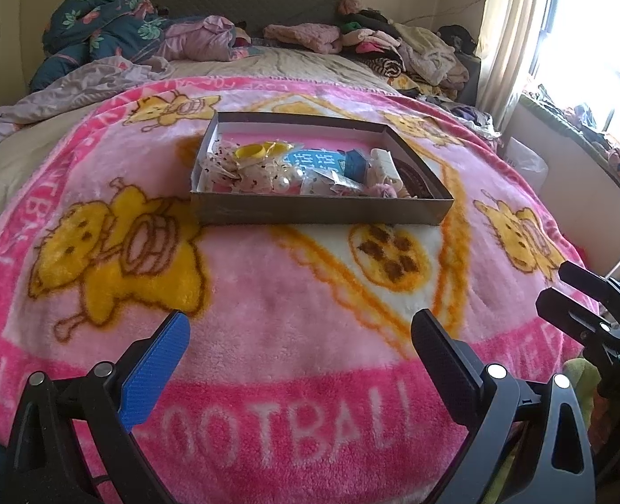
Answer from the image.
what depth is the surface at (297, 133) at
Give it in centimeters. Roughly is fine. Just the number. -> 43
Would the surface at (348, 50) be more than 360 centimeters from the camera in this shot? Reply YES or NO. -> NO.
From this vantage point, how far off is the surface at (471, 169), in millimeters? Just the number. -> 480
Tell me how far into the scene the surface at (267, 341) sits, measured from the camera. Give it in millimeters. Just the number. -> 196
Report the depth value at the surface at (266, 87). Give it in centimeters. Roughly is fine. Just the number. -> 62
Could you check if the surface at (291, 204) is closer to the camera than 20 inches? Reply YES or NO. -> YES.
